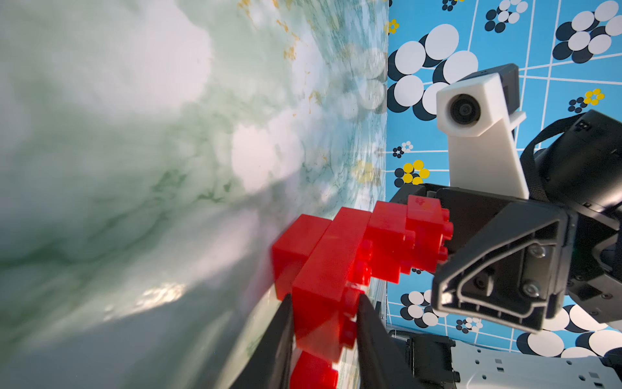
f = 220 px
The gap from the gripper tips to the joined red bricks near <340, 255> is around 2.2 cm.
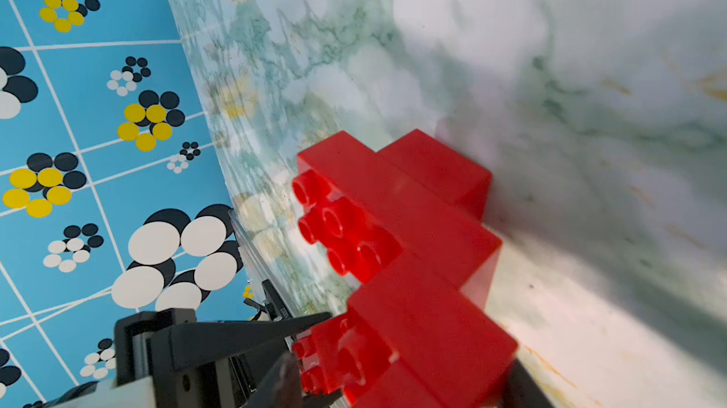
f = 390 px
The gap from the gripper tips to the longer lego staircase near <416, 228> is around 3.4 cm.
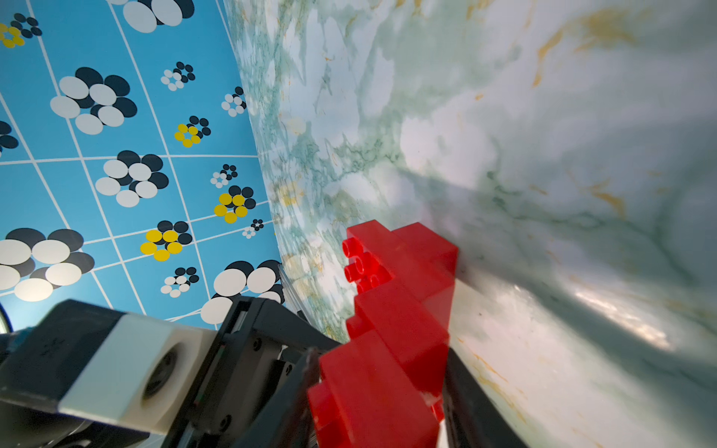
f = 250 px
The gap from the gripper tips to the assembly near <396, 318> is around 2.6 cm.
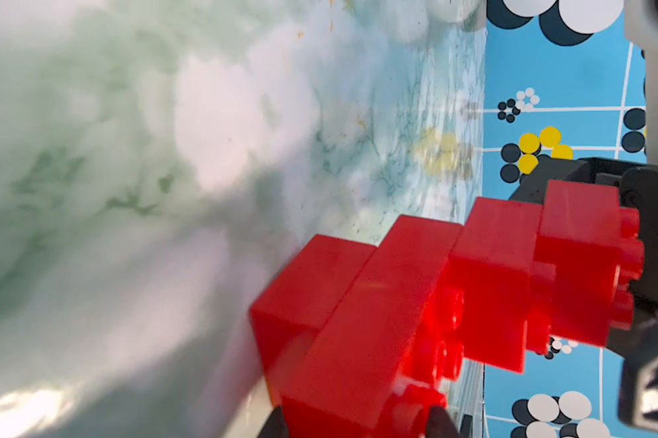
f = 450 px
The gap from the gripper tips to the lego near <380, 328> is around 2.2 cm.
